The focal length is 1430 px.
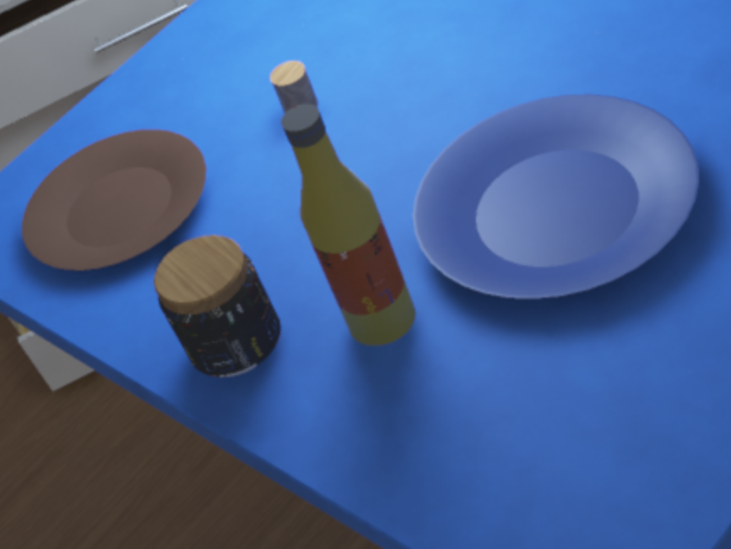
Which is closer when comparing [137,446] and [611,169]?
[611,169]

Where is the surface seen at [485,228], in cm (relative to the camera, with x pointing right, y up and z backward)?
(10.5, 4.0, -125.9)

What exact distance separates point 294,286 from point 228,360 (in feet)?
0.366

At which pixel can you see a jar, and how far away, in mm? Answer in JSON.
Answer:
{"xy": [216, 306], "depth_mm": 1166}

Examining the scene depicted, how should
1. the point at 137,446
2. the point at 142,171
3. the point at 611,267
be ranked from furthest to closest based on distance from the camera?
the point at 137,446 > the point at 142,171 > the point at 611,267

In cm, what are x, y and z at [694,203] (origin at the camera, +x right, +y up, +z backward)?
(27.9, 6.0, -121.6)

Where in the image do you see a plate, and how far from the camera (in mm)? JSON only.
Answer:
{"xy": [556, 196], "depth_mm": 1262}

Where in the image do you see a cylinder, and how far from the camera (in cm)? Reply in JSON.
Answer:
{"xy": [292, 85], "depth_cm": 141.4}

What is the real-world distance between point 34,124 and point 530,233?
1368mm

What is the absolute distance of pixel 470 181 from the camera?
1.298 meters

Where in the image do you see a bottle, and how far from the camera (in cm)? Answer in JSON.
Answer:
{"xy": [348, 235], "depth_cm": 111.3}

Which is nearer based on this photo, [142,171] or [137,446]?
[142,171]

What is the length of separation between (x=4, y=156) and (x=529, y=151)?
1.340m

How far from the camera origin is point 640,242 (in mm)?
1185

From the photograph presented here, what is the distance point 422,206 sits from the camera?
4.180 feet

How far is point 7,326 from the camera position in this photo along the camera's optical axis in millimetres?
2730

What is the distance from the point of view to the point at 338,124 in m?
1.422

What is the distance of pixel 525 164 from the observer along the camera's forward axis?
51.21 inches

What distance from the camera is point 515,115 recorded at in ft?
4.345

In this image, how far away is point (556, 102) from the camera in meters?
1.319

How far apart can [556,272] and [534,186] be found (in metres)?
0.113
